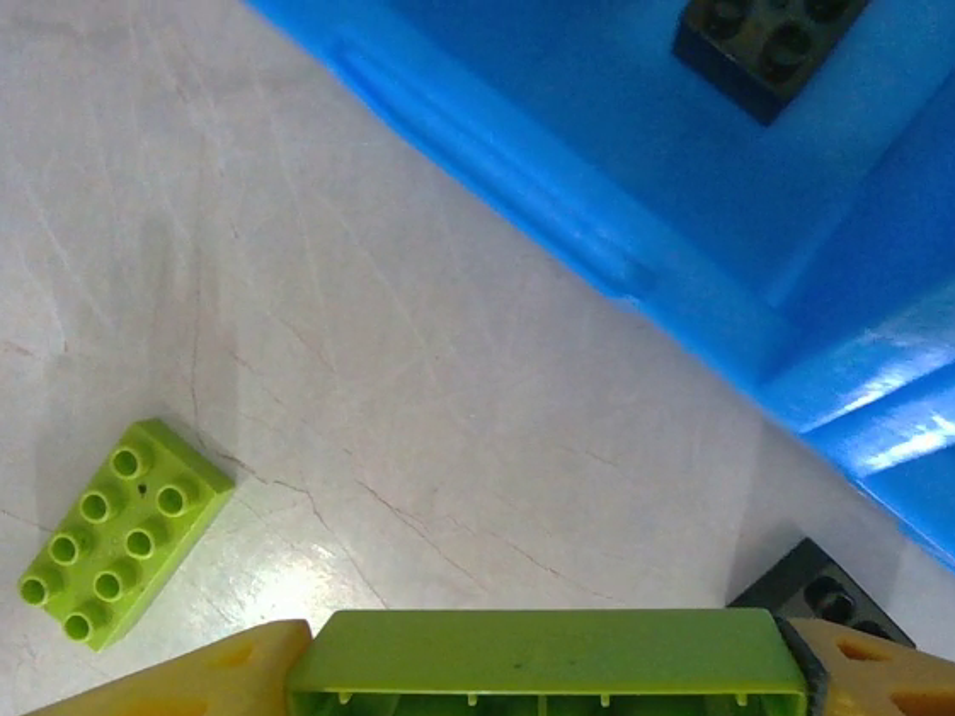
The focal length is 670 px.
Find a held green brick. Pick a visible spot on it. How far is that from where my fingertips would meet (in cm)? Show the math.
Where the fingertips would meet: pixel (547, 662), depth: about 9.3 cm
Held green brick: pixel (545, 655), depth: about 8.2 cm
Ahead = object depth - fingertip depth = 8.2 - 9.3 = -1.1 cm
Right of the fingertips: about 0.0 cm
Down from the fingertips: about -0.5 cm
Straight-line distance = sqrt(ahead^2 + right^2 + down^2) = sqrt((-1.1)^2 + 0.0^2 + (-0.5)^2) = 1.2 cm
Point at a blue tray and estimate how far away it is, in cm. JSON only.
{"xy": [511, 169], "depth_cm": 12.3}
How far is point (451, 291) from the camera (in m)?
0.181
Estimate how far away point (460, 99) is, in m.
0.122
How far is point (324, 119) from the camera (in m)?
0.179
